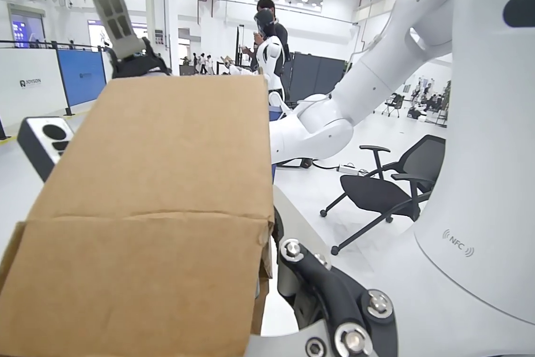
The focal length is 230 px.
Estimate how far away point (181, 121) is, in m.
0.089
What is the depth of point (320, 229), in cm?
173.1
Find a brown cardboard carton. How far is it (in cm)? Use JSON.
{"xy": [136, 256], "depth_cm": 6.0}
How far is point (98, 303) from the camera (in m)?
0.054
